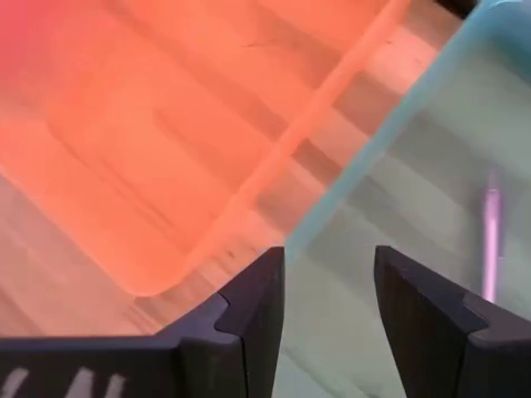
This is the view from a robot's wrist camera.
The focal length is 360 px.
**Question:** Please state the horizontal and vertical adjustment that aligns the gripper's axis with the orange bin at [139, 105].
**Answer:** Left: 5.1 inches, up: 1.1 inches

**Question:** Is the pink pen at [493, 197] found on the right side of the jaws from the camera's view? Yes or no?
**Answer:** Yes

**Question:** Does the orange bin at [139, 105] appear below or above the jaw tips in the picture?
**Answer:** Above

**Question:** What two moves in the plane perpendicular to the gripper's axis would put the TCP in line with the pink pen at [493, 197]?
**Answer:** Right: 4.3 inches, down: 0.8 inches

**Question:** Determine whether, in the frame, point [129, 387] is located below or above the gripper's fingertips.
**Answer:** Below

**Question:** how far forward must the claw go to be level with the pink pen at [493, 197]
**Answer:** About 4.5 inches

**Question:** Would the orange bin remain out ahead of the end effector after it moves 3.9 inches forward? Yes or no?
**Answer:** Yes

